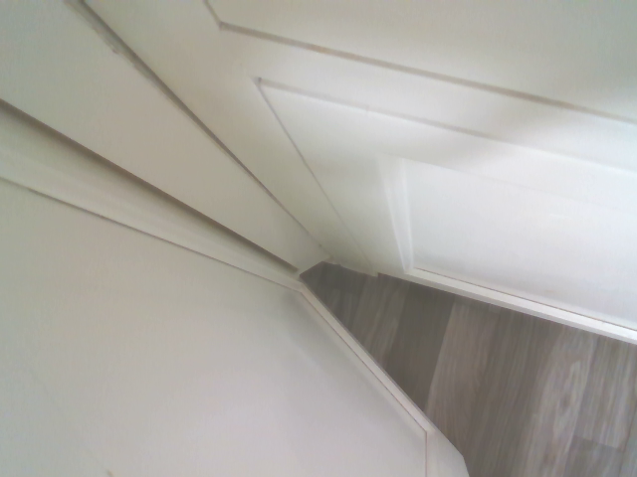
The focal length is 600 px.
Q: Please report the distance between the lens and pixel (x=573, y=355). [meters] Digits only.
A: 0.844
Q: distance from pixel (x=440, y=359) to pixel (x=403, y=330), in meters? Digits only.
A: 0.066
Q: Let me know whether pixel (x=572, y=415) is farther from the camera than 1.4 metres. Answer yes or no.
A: No.
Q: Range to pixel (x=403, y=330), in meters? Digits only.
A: 0.898
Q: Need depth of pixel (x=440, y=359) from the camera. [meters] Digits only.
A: 0.882
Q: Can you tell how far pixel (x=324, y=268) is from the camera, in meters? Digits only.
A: 0.930
